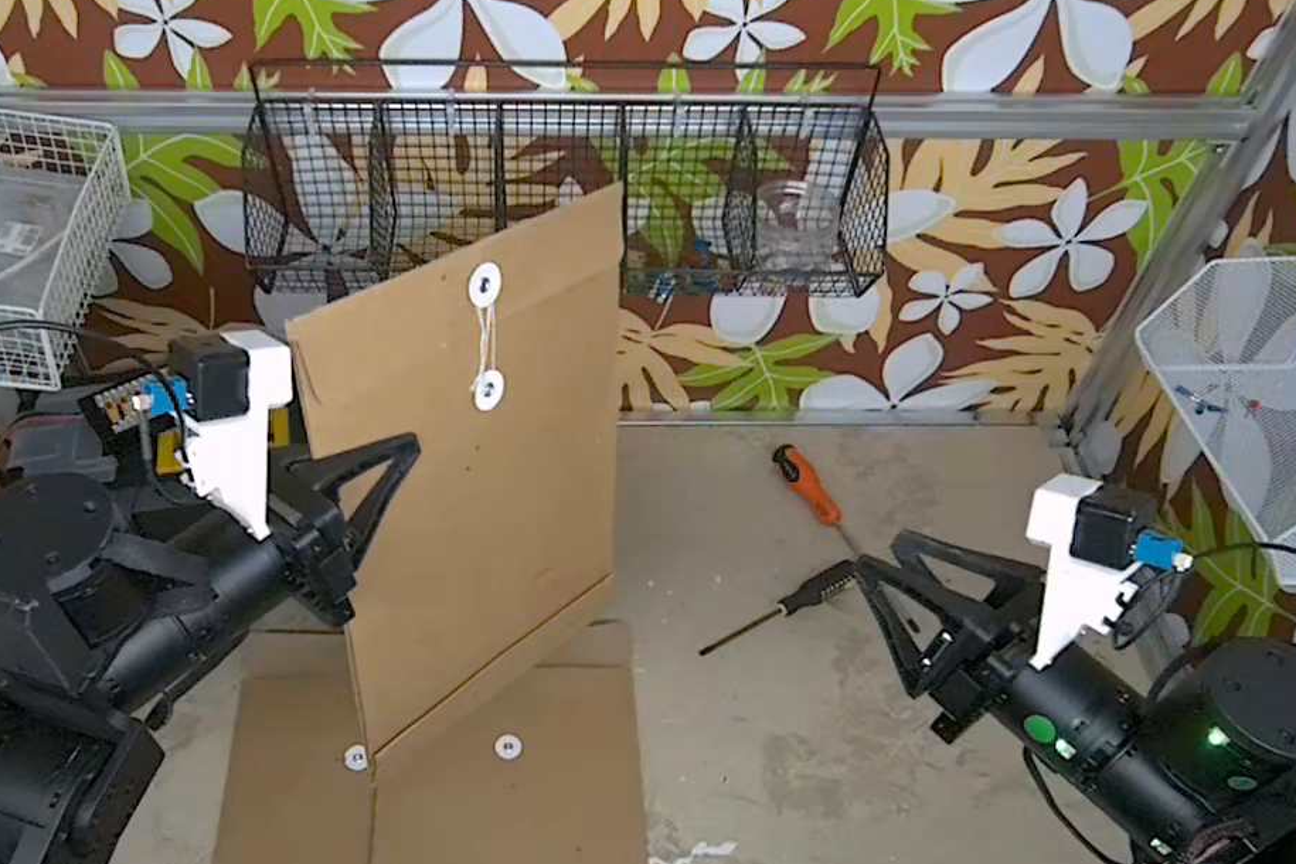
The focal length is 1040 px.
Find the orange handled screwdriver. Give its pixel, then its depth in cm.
(806, 485), 114.0 cm
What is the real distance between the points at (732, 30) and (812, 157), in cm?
14.1
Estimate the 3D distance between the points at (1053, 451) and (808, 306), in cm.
34.8
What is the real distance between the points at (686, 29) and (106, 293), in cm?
66.3
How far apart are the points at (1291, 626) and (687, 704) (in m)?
0.54
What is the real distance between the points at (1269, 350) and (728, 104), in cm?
54.7
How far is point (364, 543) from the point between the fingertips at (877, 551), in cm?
28.9
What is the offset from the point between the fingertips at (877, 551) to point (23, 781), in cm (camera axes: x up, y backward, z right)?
-8.9, 16.9, -40.5
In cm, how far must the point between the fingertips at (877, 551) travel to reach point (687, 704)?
44.9
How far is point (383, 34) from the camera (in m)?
0.91
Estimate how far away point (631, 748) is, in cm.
96.9
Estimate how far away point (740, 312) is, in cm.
116.7
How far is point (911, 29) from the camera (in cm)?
90.5
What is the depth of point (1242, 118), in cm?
95.0
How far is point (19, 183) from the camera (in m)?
0.95
